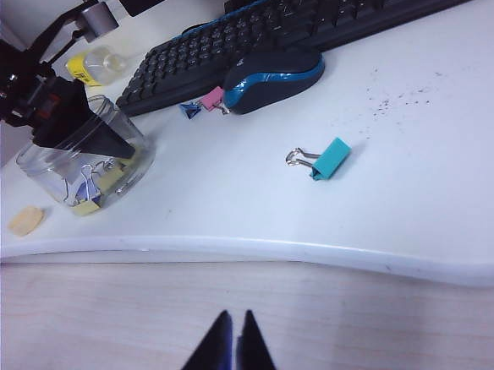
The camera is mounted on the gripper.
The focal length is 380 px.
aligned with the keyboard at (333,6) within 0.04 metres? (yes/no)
No.
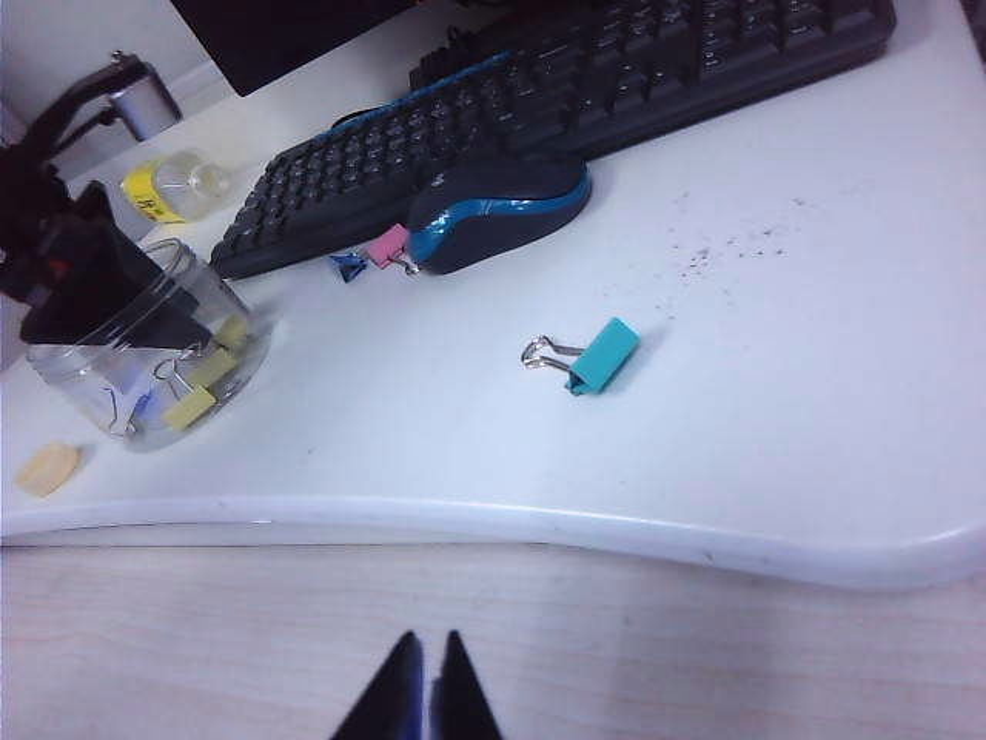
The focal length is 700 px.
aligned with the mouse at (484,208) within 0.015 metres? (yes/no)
No.
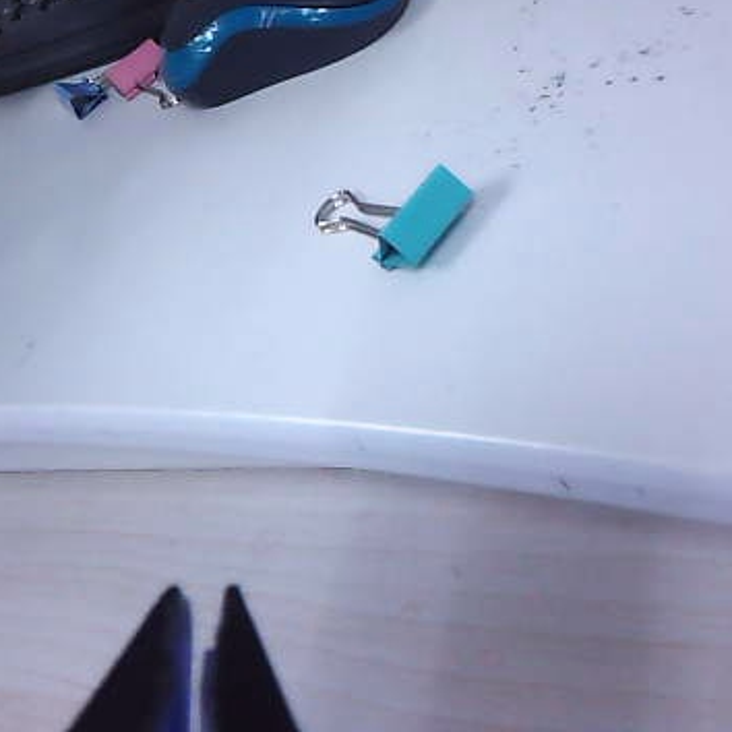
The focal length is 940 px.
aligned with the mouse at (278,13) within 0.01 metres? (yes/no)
No.
